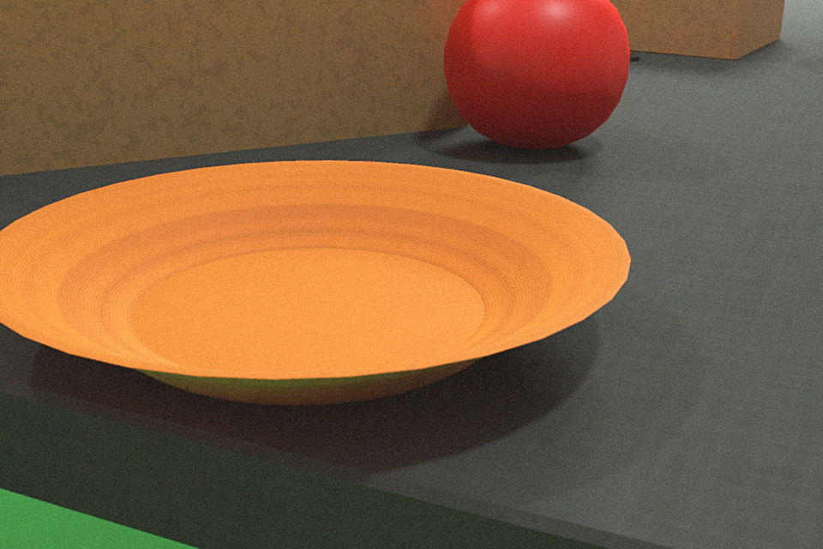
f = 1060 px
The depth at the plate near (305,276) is 11.6 inches.
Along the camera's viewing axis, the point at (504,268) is 11.3 inches out.
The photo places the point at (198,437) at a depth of 8.6 inches.
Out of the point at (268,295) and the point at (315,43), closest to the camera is the point at (268,295).
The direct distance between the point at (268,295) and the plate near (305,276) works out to 0.7 inches.
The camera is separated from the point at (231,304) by 10.8 inches.
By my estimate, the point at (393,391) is 9.2 inches from the camera.
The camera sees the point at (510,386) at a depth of 9.5 inches.
